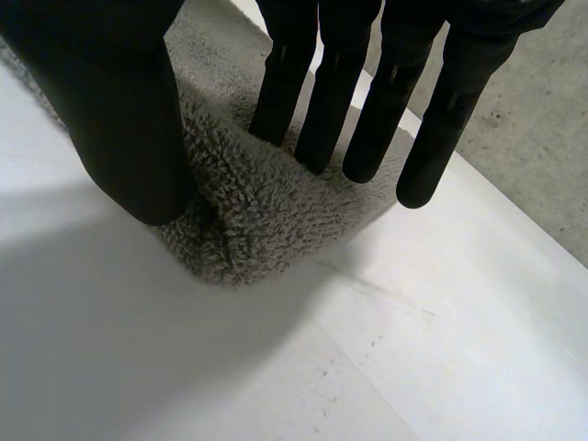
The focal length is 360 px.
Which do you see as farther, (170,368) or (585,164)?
(585,164)

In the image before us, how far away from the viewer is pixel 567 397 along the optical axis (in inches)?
8.30

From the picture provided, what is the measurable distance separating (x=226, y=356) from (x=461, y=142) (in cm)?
57.7

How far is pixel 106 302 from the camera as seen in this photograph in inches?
4.04

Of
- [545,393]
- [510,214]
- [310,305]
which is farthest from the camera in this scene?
[510,214]

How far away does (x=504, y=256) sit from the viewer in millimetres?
322

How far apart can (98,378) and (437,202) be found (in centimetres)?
29.4

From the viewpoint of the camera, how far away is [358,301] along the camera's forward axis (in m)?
0.16

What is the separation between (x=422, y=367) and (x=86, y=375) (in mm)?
131

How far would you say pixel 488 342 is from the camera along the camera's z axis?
20.2 cm

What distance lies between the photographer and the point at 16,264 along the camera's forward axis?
0.10 metres

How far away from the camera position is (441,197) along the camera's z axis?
337mm

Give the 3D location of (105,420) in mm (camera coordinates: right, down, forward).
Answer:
(-45, 49, 86)

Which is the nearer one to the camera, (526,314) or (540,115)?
(526,314)

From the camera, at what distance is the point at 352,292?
16.5 cm

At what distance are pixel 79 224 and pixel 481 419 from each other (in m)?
0.18

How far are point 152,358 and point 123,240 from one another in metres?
0.04

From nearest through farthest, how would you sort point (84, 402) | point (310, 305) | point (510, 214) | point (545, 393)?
point (84, 402) < point (310, 305) < point (545, 393) < point (510, 214)

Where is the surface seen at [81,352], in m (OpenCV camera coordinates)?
(-0.054, 0.035, 0.092)

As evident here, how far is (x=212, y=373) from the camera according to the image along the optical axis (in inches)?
4.16

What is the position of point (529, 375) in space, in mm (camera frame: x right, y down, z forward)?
(135, 89, 203)

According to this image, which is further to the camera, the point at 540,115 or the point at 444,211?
the point at 540,115

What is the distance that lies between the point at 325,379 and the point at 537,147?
0.56 metres
